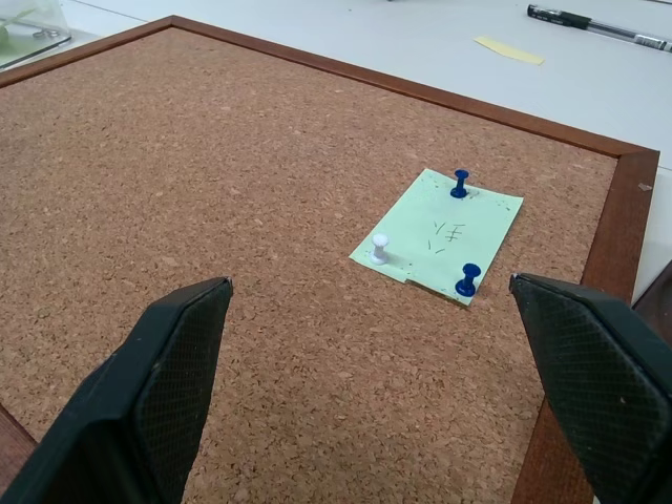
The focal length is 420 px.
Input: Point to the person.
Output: No person visible
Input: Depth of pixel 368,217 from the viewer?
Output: 7.4 in
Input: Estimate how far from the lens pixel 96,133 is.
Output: 9.1 in
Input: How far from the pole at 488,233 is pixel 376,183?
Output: No pole visible
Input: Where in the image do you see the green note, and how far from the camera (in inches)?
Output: 439,232, 7.1 in
